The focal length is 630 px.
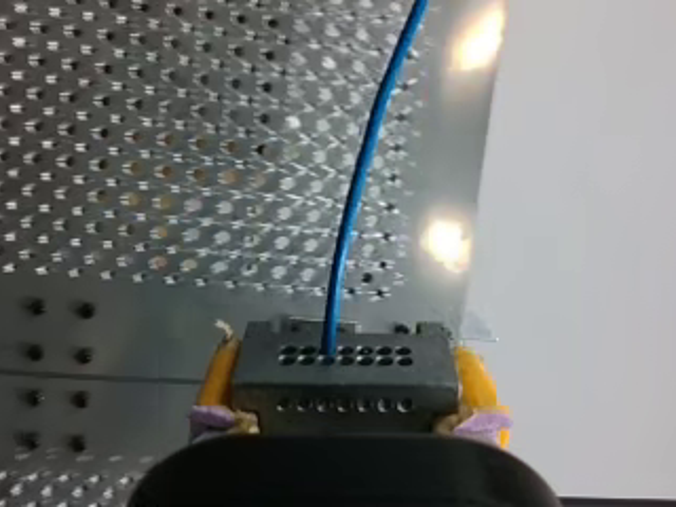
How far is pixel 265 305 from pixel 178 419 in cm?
9.8

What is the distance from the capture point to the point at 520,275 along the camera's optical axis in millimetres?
472

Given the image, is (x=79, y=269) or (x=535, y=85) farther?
(x=535, y=85)

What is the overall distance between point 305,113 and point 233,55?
2.26 inches

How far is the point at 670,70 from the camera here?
466mm

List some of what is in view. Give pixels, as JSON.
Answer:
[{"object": "dark grey connector", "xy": [347, 366]}, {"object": "blue cable", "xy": [360, 191]}]

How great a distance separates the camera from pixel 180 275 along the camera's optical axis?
42.1cm

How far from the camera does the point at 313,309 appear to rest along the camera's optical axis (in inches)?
17.06

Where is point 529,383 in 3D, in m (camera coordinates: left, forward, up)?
(-0.147, 0.487, -0.100)

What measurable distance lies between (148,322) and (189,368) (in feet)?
0.135

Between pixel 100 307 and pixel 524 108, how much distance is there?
1.055 ft

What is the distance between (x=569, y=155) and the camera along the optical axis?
0.464 m

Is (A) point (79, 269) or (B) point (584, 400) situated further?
(B) point (584, 400)

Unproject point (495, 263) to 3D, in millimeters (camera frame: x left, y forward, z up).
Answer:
(-116, 468, -7)

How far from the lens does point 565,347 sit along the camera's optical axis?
0.486 meters

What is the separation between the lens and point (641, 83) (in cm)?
46.5

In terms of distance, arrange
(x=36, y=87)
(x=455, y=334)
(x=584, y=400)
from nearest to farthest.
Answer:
(x=36, y=87) → (x=455, y=334) → (x=584, y=400)

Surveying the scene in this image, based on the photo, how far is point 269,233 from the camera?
16.70 inches
